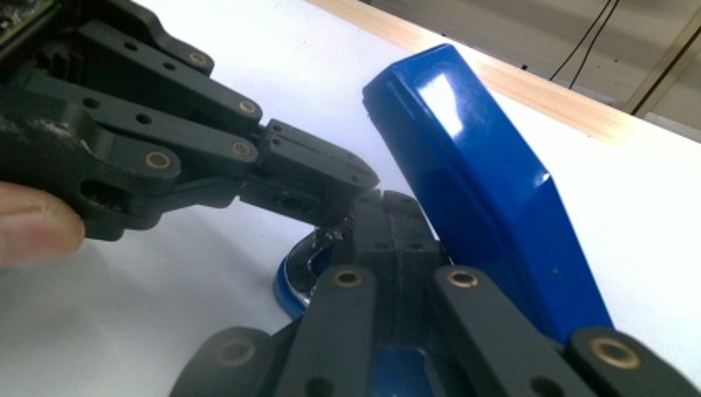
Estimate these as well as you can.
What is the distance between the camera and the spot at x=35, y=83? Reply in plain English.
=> That's 2.8 inches.
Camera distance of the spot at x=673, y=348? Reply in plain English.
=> Estimated at 5.5 inches.
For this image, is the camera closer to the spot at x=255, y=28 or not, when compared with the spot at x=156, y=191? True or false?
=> False
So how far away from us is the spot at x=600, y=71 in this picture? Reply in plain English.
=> Estimated at 44.5 inches.
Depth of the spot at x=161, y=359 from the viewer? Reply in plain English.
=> The depth is 4.8 inches.
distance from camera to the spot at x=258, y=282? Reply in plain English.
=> Looks like 5.7 inches.
